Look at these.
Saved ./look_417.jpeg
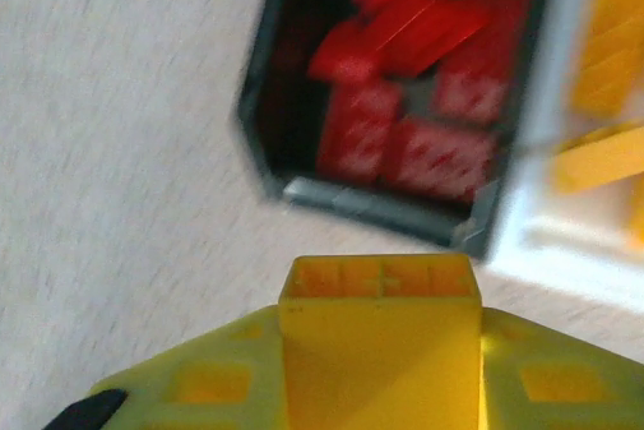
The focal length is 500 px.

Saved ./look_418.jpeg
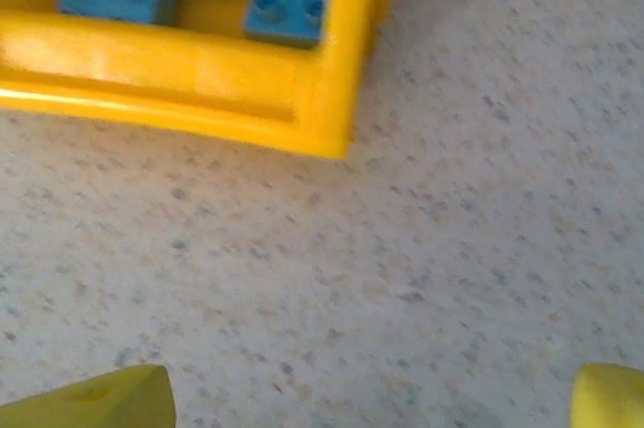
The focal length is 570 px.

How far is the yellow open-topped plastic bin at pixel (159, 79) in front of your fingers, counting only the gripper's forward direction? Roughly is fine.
3 in
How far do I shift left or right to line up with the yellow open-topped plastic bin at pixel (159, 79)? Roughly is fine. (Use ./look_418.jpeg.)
left: 2 in
